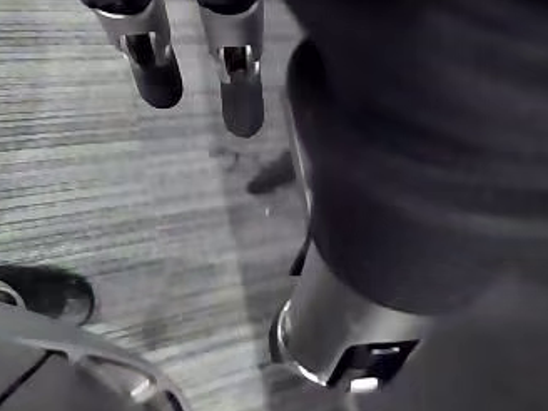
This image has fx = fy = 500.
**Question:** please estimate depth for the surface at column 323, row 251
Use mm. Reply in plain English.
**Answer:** Relative to the camera, the surface at column 323, row 251 sits at a depth of 124 mm.

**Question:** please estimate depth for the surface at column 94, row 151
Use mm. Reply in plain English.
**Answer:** Relative to the camera, the surface at column 94, row 151 sits at a depth of 585 mm.

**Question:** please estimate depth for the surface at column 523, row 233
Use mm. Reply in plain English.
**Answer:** Relative to the camera, the surface at column 523, row 233 sits at a depth of 89 mm.

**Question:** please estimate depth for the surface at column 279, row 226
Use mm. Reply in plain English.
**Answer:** Relative to the camera, the surface at column 279, row 226 sits at a depth of 647 mm.

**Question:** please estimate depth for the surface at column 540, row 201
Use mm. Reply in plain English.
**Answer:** Relative to the camera, the surface at column 540, row 201 sits at a depth of 82 mm.

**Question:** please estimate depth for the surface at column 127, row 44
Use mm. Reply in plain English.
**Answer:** Relative to the camera, the surface at column 127, row 44 sits at a depth of 181 mm.

